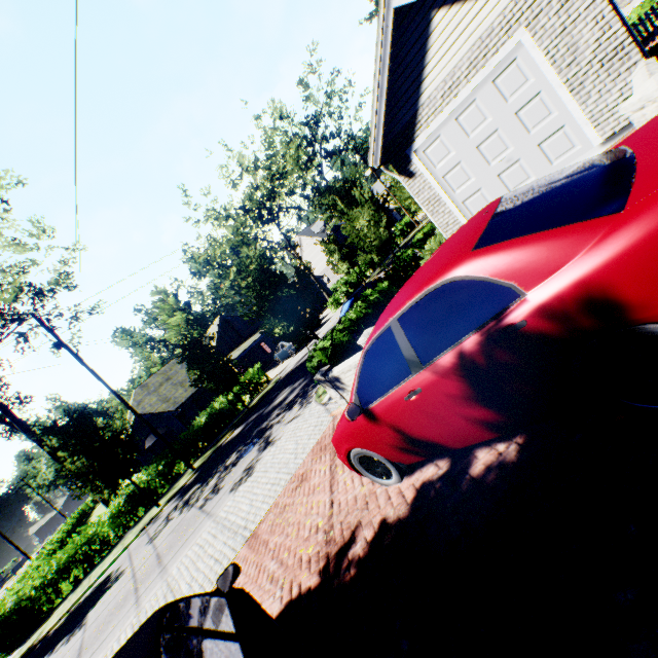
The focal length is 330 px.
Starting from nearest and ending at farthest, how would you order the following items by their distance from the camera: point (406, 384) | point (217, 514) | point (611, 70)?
1. point (406, 384)
2. point (611, 70)
3. point (217, 514)

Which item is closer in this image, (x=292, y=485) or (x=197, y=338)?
(x=292, y=485)

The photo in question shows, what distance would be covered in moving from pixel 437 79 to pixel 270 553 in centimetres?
1117

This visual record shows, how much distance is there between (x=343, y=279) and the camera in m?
46.9

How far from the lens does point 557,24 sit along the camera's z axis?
21.7 ft

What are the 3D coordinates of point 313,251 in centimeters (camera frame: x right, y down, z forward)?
(-292, -1422, 6025)

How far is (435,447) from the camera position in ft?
10.9

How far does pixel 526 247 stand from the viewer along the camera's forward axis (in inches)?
79.4

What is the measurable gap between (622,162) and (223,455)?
18.1 metres

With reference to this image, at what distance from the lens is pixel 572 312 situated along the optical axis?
190 cm

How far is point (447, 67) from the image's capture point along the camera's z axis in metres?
7.97

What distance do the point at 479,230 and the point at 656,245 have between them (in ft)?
3.43

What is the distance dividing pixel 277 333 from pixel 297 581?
954cm

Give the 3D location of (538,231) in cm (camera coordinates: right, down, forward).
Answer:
(127, -59, 200)

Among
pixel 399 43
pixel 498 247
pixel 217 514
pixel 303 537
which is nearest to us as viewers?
pixel 498 247

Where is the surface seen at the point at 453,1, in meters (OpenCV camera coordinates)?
(2.75, -7.21, 7.24)

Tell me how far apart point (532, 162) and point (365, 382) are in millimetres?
8147

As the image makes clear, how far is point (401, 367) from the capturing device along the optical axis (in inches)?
121

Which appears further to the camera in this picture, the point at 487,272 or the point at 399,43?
the point at 399,43

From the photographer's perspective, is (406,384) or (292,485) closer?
(406,384)

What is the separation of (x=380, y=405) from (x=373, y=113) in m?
8.66

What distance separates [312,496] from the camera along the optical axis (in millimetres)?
6406

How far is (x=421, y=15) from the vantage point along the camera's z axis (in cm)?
768
